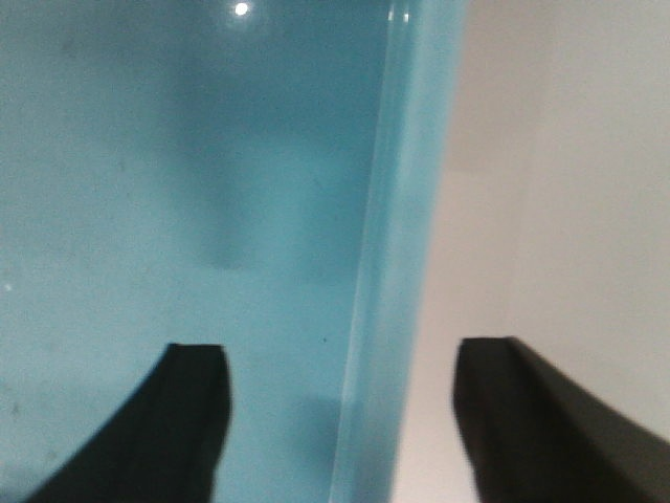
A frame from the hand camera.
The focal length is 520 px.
Operator: Need depth of the spot at (174, 249) from the camera. Give it in millimetres. No need to be exact. Return JSON.
Robot: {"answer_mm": 180}
Operator: Need depth of the spot at (415, 170) from the camera. Give it in millimetres. No need to be exact. Return JSON.
Robot: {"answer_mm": 180}
Operator: Need depth of the spot at (143, 63) from the camera. Give it in millimetres. No need to be exact. Return JSON.
Robot: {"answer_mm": 168}
Operator: Need depth of the spot at (397, 411) from the camera. Give it in millimetres. No need to be exact. Return JSON.
Robot: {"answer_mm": 188}
Operator: Need depth of the spot at (36, 67) from the camera. Give it in millimetres. No need to be exact. Return JSON.
Robot: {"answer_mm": 167}
Operator: Need depth of the spot at (592, 95) from the camera. Give it in millimetres. No need to be exact. Return JSON.
Robot: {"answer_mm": 170}
Operator: From this vantage point, how far off is the spot at (207, 139) (millimetres)? No need to be exact. Return JSON.
Robot: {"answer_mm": 174}
